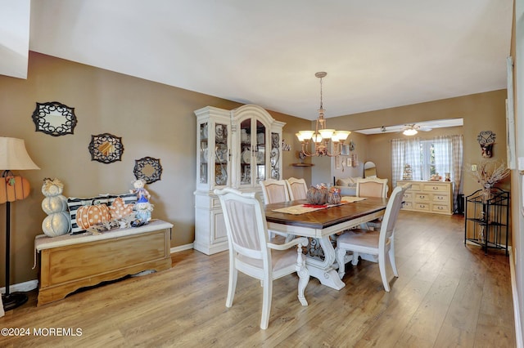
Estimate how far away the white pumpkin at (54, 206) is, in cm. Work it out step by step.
Endpoints: (41, 204), (67, 204)
True span ≈ 25.1 cm
Apparent span = 67 - 41 = 26 px
Focal length ≈ 260 px
Depth = focal length * true span / apparent span = 260 * 25.1 / 26 = 251.0 cm
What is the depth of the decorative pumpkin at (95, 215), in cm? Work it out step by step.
Endpoints: (75, 217), (111, 217)
True span ≈ 36.6 cm
Apparent span = 111 - 75 = 36 px
Depth = focal length * true span / apparent span = 260 * 36.6 / 36 = 264.3 cm
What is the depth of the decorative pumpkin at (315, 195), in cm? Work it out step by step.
Endpoints: (306, 195), (328, 195)
True span ≈ 25.7 cm
Apparent span = 328 - 306 = 22 px
Depth = focal length * true span / apparent span = 260 * 25.7 / 22 = 303.7 cm
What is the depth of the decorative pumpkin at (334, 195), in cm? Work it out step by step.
Endpoints: (334, 186), (334, 204)
True span ≈ 20.7 cm
Apparent span = 204 - 186 = 18 px
Depth = focal length * true span / apparent span = 260 * 20.7 / 18 = 299.0 cm
